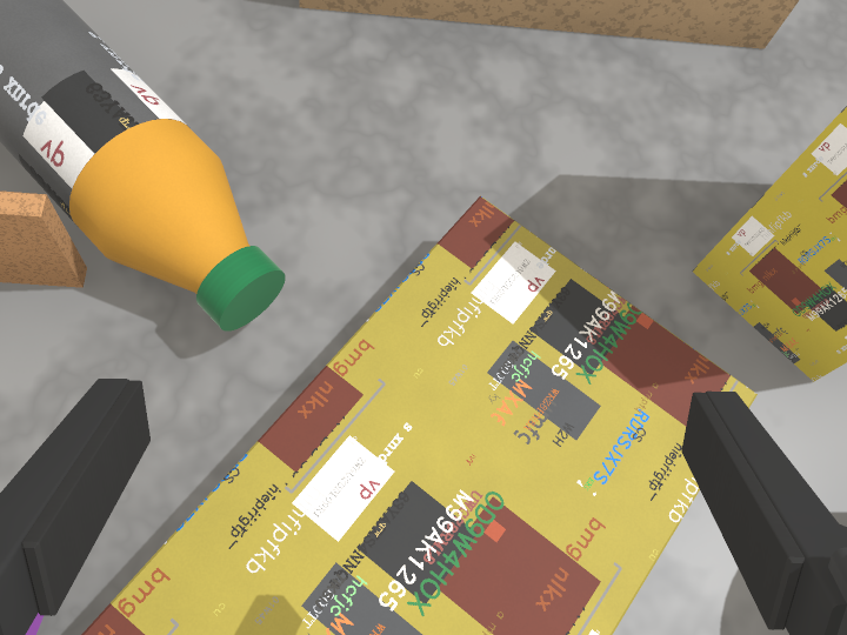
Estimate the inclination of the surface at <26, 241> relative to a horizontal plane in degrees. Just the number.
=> 90
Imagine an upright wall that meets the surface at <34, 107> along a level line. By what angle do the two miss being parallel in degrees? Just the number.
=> 58
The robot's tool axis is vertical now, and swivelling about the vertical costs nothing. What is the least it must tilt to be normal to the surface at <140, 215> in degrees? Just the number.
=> 40
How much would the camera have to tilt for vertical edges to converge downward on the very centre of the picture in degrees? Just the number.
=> 25
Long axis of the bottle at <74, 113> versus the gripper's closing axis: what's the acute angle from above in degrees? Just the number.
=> 44
